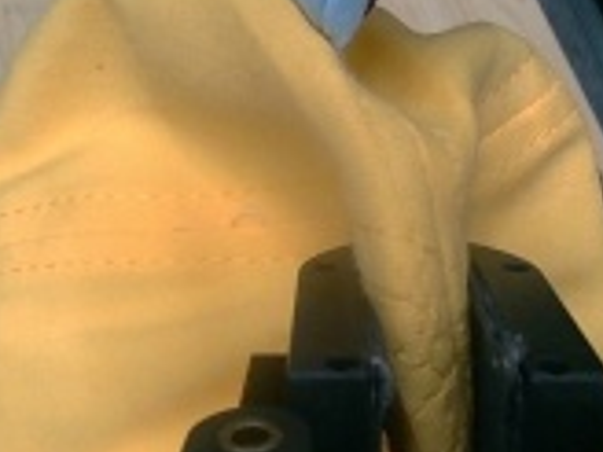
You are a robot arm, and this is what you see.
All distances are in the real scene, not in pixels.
<question>Based on this photo, what's the distance between the point at x=134, y=417 and the point at x=424, y=218?</question>
<answer>around 2.7 in</answer>
<question>Depth to the point at x=82, y=310, please.</question>
<answer>around 5.4 in</answer>
<question>Looking at this photo, what's the depth of the point at x=384, y=277?</question>
<answer>around 3.6 in</answer>
<question>Could you tell me how far apart the point at x=277, y=237 and the point at x=384, y=277 really are?</question>
<answer>around 1.9 in</answer>
